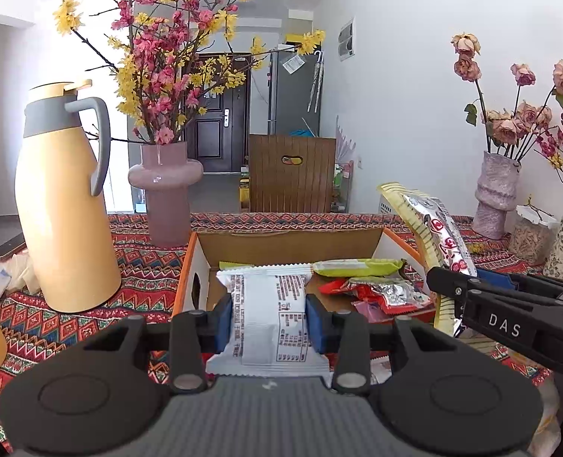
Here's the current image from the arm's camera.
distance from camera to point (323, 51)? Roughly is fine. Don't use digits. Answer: two hundred sixty-four centimetres
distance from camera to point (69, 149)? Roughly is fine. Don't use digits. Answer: twenty-six centimetres
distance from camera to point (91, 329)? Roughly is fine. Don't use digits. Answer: twenty-eight centimetres
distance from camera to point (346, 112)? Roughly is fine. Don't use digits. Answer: two hundred eighteen centimetres
